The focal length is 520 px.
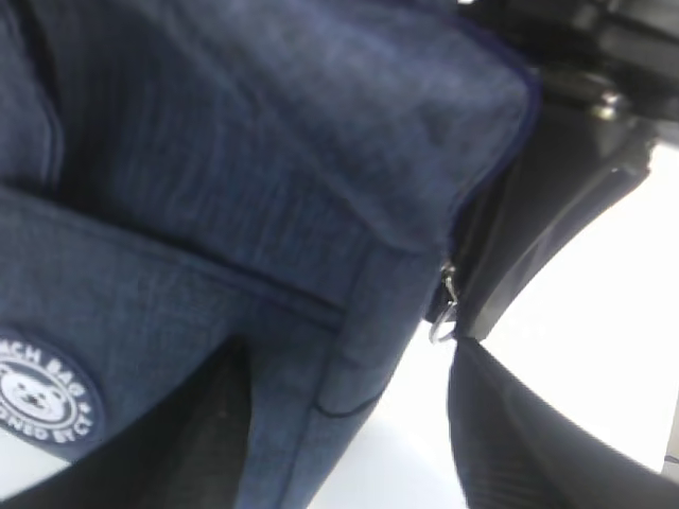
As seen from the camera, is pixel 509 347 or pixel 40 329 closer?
pixel 40 329

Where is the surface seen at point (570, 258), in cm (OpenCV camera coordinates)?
(11.2, 1.0, 25.6)

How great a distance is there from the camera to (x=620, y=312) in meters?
0.25

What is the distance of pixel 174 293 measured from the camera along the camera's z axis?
0.12 metres

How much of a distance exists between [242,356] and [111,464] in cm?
4.2

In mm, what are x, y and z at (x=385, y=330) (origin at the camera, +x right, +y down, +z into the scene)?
(10, 20, 110)

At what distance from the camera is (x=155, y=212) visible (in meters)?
0.11

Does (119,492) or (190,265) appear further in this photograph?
(190,265)

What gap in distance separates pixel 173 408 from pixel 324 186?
4.9 centimetres

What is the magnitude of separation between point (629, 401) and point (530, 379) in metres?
0.04

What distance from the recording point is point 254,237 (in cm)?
10.9

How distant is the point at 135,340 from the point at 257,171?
51mm

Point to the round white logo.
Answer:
(41, 399)

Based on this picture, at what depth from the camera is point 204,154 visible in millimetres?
105

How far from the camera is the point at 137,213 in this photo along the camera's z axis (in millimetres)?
112

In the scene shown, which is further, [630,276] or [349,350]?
[630,276]

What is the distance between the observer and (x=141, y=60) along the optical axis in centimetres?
10.1

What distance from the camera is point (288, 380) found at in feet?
0.39
